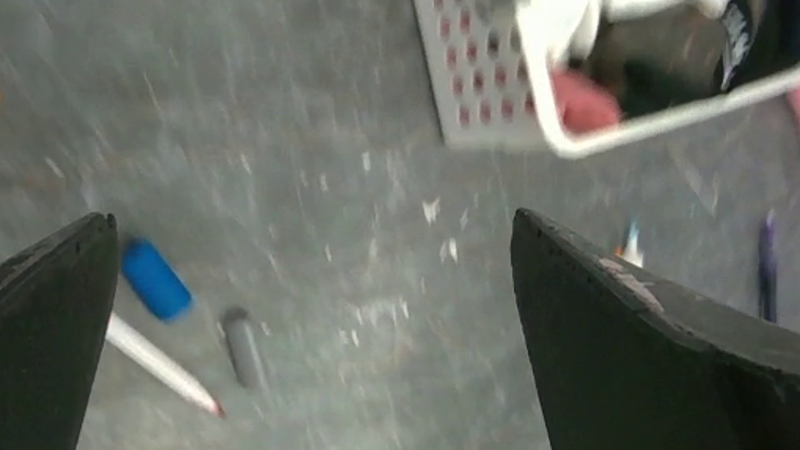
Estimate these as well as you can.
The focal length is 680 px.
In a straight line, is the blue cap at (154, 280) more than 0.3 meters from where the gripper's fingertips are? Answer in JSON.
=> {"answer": false}
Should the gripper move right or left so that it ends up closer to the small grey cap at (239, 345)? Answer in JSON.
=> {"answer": "left"}
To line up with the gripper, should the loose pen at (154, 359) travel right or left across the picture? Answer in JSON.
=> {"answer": "right"}
